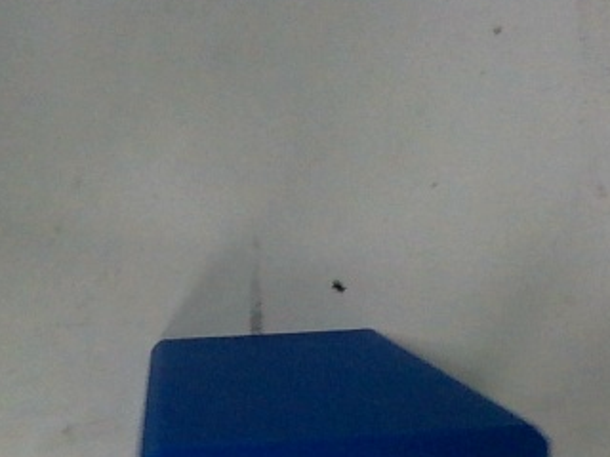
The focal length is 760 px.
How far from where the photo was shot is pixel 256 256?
0.485 ft

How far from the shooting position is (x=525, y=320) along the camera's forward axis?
0.519 ft

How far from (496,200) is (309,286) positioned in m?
0.041

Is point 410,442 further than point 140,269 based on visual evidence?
No

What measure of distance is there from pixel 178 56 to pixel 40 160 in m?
0.032

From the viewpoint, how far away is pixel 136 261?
14.3 centimetres

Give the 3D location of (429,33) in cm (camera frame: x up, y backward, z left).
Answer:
(3.7, -15.4, -2.3)

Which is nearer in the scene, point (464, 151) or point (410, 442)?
point (410, 442)

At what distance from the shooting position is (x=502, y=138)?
0.515ft

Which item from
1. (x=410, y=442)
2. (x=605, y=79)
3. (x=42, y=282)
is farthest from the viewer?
(x=605, y=79)

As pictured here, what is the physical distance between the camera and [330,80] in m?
0.150

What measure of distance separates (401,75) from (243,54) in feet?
0.101

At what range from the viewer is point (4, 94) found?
0.139 metres

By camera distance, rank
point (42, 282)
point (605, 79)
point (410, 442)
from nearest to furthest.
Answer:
point (410, 442)
point (42, 282)
point (605, 79)

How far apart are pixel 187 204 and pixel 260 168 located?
16 mm

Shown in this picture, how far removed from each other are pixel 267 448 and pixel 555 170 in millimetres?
104

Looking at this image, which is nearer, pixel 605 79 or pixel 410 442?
pixel 410 442

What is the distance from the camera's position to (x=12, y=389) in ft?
0.455

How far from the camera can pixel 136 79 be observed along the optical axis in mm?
143

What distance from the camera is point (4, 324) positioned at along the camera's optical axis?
13.8 centimetres

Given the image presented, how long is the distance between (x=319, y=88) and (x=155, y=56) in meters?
0.032

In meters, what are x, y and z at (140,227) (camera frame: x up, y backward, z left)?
(0.000, -0.143, 0.031)

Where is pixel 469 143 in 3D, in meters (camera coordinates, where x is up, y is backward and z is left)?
(0.016, -0.156, -0.032)
